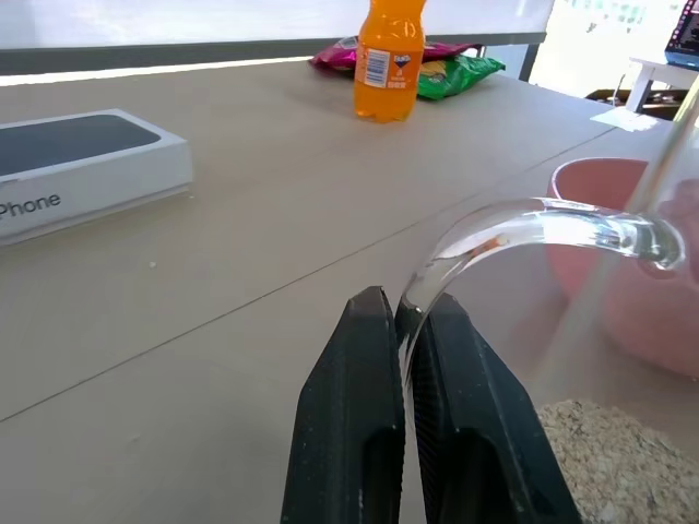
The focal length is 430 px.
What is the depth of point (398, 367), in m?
0.067
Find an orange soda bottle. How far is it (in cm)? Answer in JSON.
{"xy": [391, 37], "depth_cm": 38.9}
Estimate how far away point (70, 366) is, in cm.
15.8
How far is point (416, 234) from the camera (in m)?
0.261
